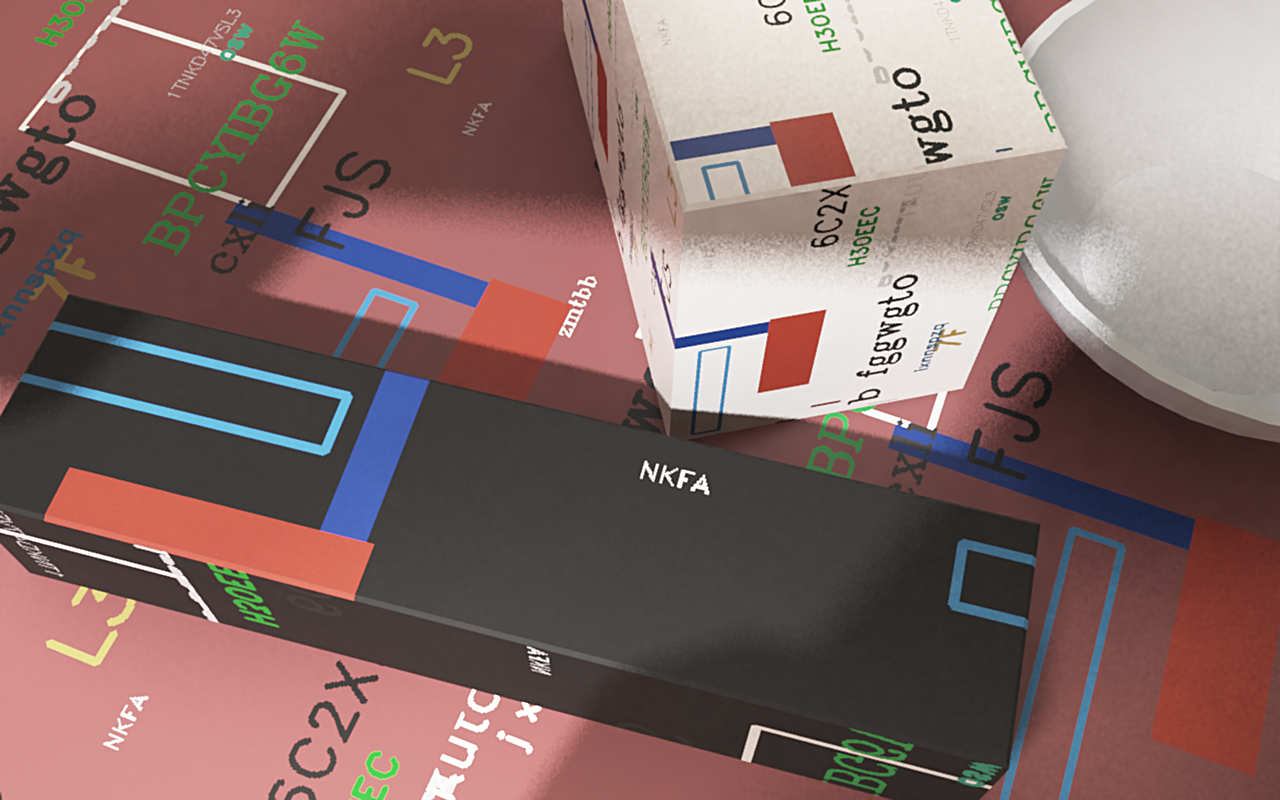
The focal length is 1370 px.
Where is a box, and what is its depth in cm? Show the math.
Position in the image: (523, 551)
Opposite edges: (481, 691), (548, 407)
Size in the image = sqrt((548 - 481)^2 + (691 - 407)^2) = 292 px
Physical size ≈ 5.5 cm
Depth = focal length * physical size / size in the image = 1370 * 5.5 / 292 = 25.8 cm
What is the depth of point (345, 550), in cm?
23.6
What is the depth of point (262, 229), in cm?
31.4
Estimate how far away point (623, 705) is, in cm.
24.4
